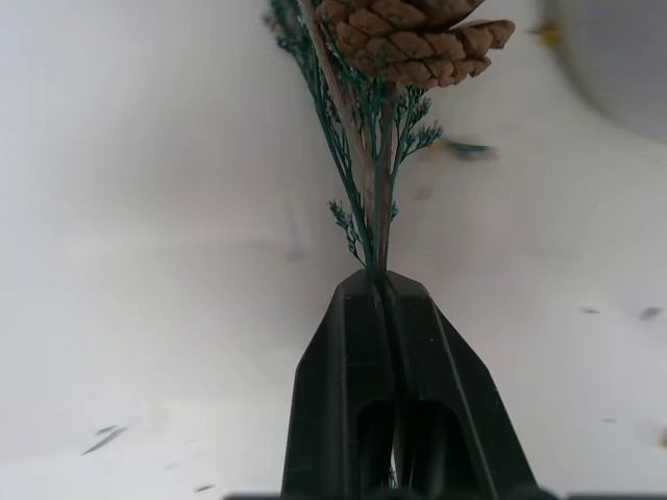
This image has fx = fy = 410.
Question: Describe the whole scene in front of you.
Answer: Your black gripper's jaws are closed around some thin stems and dark green sprigs, with a brown pinecone near the top of the view. Below them is a blurry, whitish surface scattered with small dark bits. Part of a pale, rounded object shows in the upper right corner.

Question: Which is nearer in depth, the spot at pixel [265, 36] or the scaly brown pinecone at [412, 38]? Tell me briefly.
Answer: Should be the scaly brown pinecone at [412, 38].

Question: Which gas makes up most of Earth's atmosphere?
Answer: Nitrogen

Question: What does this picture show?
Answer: A black gripper is holding a bunch of thin stems with green sprigs and a brown pinecone above a pale surface.

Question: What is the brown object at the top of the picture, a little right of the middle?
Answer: It is a pinecone.

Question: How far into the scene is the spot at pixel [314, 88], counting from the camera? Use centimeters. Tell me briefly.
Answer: Estimated at 9.8 cm.

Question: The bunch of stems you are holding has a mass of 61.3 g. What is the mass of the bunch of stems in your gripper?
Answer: 61.3 g

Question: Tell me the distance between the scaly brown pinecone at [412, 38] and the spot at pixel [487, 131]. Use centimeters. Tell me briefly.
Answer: ~4.0 cm

